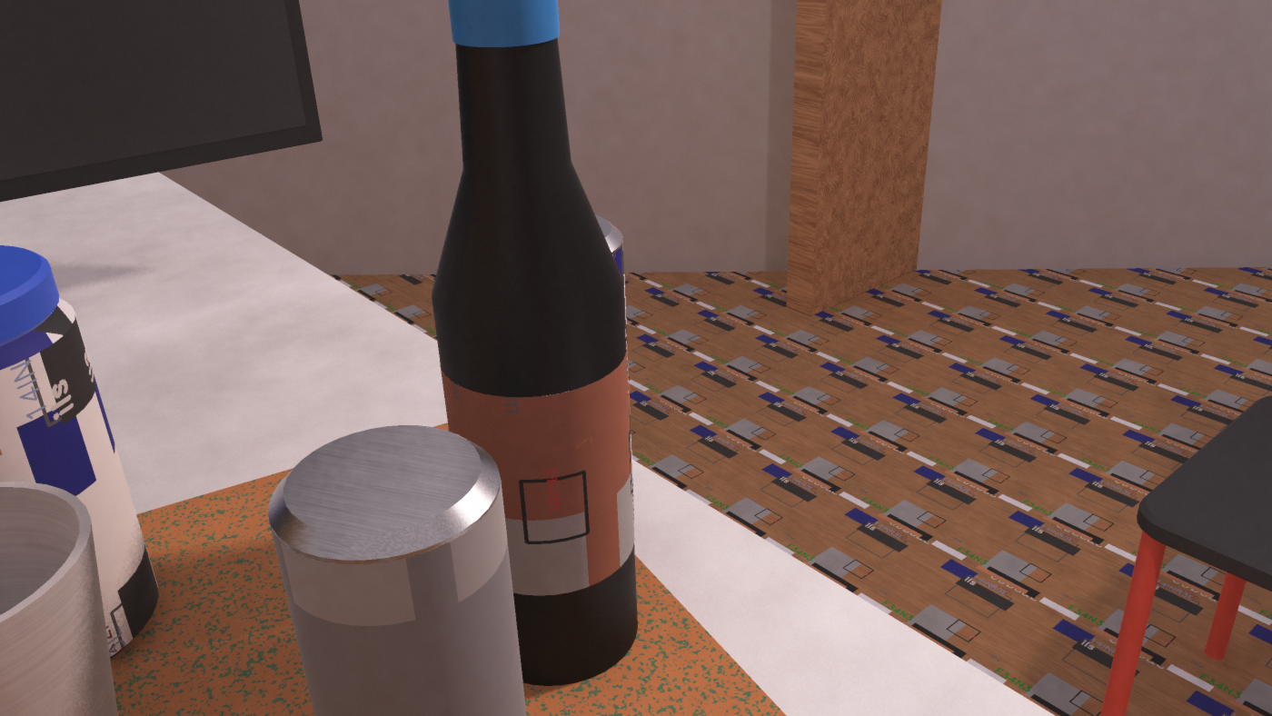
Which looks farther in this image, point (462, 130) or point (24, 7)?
point (24, 7)

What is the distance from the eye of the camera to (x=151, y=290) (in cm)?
70.0

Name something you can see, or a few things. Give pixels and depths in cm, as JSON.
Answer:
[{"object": "bottle", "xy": [539, 345], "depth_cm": 30.7}]

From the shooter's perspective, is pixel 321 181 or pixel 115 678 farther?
pixel 321 181

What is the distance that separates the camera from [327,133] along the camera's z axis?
2.992 metres

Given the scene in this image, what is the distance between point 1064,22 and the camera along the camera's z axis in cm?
274.2

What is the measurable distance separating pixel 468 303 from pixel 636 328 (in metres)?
2.484

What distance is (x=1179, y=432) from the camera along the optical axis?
7.368 feet

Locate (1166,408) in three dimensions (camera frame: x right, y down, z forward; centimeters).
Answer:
(117.3, 11.2, 233.4)

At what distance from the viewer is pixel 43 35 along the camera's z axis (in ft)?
1.842

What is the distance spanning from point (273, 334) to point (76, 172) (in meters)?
0.139

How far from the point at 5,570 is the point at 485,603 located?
0.611 ft

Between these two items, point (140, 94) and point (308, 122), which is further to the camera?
point (308, 122)

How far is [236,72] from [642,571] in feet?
1.325

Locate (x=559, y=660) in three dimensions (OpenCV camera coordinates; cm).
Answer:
(-2.6, 10.4, 36.1)

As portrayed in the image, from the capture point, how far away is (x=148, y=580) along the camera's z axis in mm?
397

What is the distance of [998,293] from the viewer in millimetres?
2915

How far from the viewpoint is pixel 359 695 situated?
241 millimetres
